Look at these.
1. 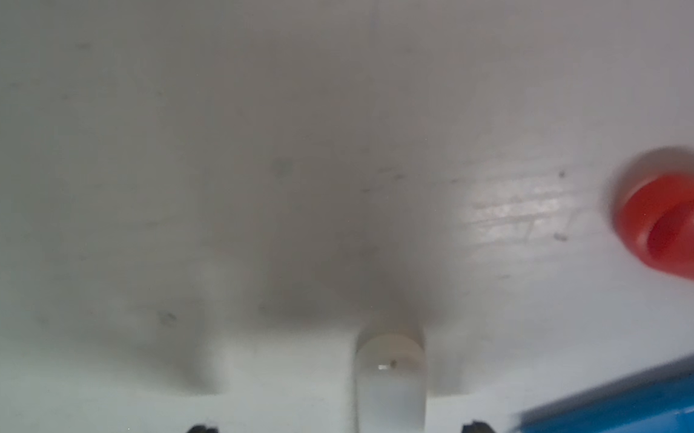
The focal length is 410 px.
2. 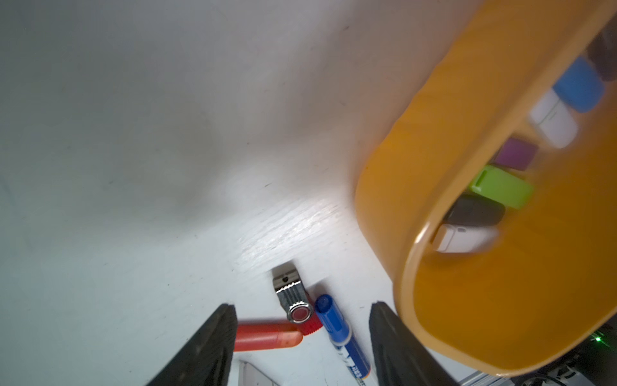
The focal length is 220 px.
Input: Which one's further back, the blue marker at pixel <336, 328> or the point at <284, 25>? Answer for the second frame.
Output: The blue marker at pixel <336, 328>
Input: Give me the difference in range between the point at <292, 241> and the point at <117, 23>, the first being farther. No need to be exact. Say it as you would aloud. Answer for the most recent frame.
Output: Fifty-four millimetres
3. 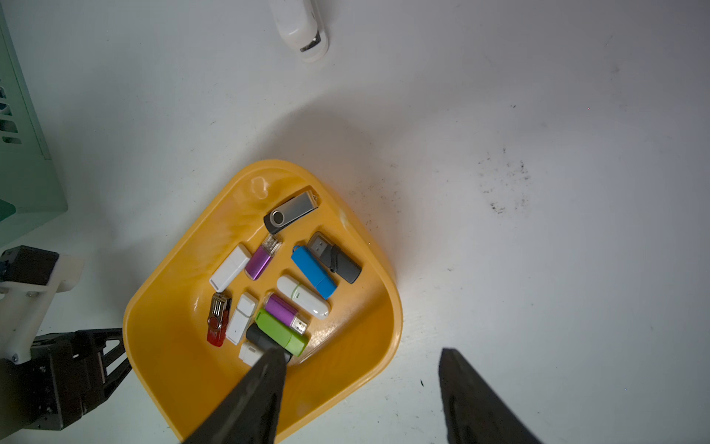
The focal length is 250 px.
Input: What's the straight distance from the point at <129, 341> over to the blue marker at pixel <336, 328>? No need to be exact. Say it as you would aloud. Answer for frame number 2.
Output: One hundred thirty-four millimetres
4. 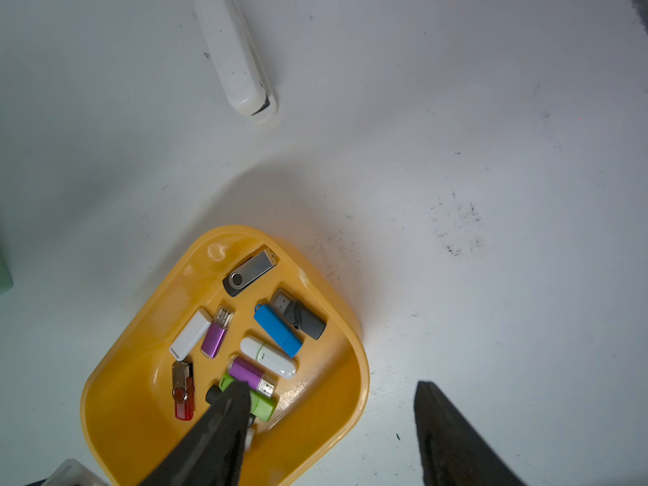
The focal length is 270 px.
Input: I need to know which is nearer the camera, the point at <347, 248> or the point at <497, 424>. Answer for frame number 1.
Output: The point at <347, 248>
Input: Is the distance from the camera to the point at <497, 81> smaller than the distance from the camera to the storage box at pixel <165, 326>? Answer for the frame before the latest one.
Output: Yes
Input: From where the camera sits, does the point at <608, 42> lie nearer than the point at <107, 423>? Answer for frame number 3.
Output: Yes
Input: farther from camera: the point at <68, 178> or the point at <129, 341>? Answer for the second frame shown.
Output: The point at <129, 341>
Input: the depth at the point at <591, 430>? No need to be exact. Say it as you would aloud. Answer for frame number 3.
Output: One hundred ninety-seven millimetres
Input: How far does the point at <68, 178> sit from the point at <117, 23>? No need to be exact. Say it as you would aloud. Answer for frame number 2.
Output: Sixty-five millimetres
